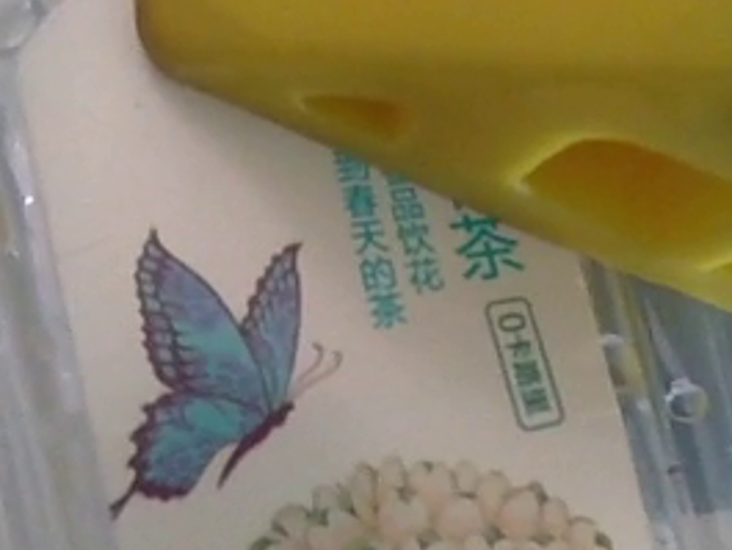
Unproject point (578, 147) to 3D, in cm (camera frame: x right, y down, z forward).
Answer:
(1.2, -0.7, 5.9)

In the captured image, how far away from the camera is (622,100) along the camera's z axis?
4.7 cm

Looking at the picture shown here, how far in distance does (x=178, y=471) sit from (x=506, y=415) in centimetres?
1.9

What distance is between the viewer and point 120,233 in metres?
0.06

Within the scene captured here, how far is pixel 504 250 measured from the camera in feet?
0.21

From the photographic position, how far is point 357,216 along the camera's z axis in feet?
0.20

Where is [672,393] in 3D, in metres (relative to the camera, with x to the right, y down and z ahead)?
(0.019, 0.007, 0.066)

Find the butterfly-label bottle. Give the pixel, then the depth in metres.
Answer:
[324,512], 0.059 metres

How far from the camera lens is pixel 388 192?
0.06 m

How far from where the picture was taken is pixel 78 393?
60 millimetres

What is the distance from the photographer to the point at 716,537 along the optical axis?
6.5 centimetres

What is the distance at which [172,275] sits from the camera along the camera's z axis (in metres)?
0.06

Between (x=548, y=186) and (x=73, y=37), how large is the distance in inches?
1.13

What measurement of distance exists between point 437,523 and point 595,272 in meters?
0.02
